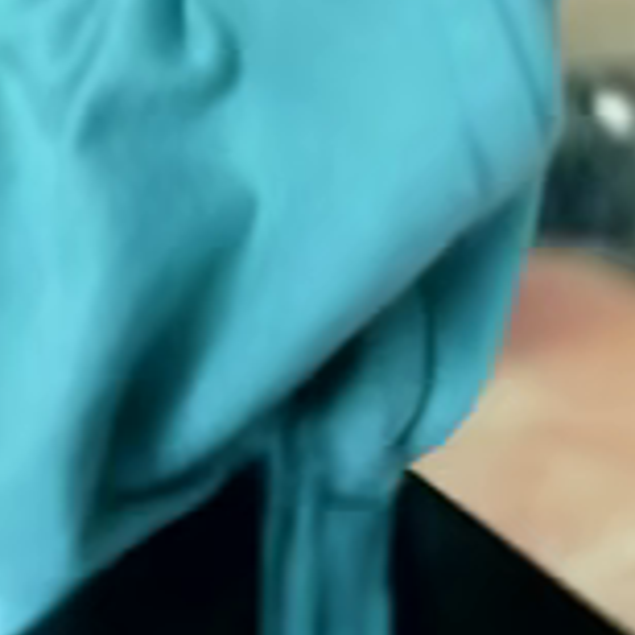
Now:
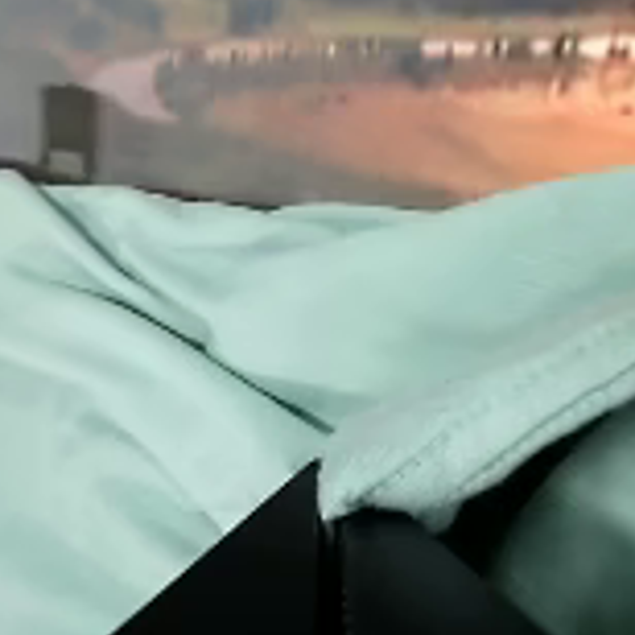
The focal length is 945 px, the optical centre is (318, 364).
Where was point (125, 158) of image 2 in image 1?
out of view
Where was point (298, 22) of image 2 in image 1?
out of view
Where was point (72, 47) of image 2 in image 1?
out of view
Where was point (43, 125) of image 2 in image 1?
out of view
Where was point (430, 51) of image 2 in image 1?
out of view
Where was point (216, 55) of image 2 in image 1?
out of view
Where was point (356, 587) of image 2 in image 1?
on the gripper
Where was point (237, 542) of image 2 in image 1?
on the gripper
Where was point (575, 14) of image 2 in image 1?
out of view
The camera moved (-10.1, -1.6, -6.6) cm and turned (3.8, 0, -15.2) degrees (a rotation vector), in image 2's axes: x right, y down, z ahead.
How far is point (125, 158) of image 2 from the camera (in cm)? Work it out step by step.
Same point in image 1: out of view, so can't triangulate
Estimated depth ≈ 44.8 cm
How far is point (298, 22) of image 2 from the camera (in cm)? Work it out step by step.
Same point in image 1: out of view, so can't triangulate
Estimated depth ≈ 36.0 cm
